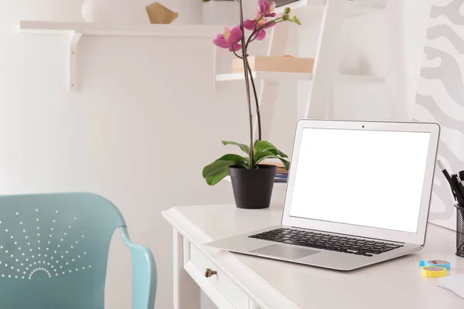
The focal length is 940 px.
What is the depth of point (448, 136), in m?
1.89
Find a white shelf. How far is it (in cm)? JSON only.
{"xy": [120, 29], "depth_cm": 254.1}
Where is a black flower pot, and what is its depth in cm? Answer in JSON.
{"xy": [253, 186], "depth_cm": 203.9}
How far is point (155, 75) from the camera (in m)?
2.70
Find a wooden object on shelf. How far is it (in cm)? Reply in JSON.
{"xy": [275, 64], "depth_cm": 223.3}
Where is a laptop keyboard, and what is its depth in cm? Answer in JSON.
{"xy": [327, 242], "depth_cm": 170.7}
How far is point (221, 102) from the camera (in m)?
2.77
